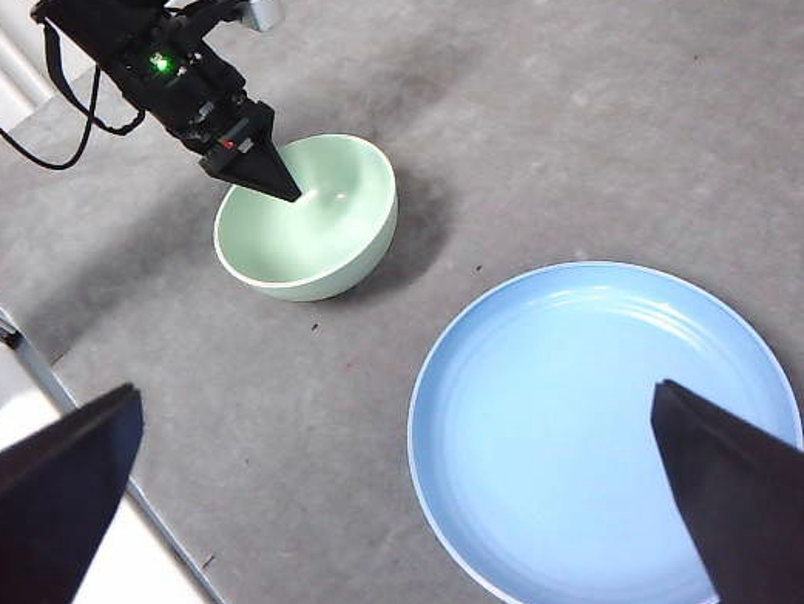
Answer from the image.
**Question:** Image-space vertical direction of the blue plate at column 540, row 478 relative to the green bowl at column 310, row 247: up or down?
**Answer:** Down

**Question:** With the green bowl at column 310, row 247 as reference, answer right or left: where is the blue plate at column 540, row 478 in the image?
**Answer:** Right

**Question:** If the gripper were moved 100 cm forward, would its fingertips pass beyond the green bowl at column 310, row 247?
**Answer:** Yep

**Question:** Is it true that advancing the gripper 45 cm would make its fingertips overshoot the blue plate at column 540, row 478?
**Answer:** Yep

